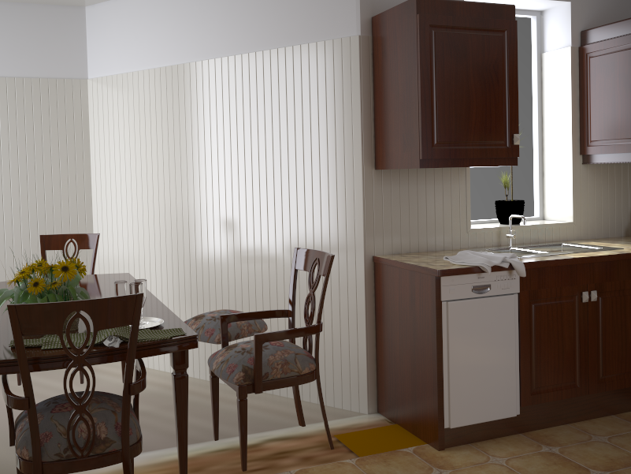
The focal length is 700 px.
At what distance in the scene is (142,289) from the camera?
233 cm

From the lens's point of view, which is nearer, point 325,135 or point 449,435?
point 449,435

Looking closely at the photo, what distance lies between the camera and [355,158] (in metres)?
3.57

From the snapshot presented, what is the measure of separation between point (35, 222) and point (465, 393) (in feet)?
10.2

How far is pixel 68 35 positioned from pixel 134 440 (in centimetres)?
356

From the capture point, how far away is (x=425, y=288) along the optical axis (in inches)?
125

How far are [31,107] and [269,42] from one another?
1860mm

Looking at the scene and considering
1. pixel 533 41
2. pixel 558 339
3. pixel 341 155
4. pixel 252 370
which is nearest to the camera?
pixel 252 370

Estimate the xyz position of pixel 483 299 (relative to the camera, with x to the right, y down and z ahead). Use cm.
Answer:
(76, 28, 318)

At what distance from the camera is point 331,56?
3.60m

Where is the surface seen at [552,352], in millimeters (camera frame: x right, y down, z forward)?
(1125, 548, 3367)

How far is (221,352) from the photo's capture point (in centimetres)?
268

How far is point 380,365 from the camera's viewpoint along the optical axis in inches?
143

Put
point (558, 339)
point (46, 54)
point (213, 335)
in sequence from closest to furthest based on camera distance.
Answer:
point (213, 335), point (558, 339), point (46, 54)

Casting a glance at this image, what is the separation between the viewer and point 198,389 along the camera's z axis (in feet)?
13.6

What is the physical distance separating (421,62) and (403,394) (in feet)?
5.17

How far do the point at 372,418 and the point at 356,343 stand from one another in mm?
381

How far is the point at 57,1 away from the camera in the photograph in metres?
4.57

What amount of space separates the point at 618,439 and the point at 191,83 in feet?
9.75

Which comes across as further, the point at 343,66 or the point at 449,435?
the point at 343,66

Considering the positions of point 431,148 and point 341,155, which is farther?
point 341,155

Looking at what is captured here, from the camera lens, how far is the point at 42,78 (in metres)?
4.65

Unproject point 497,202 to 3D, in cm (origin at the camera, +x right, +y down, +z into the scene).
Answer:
(105, -20, 405)
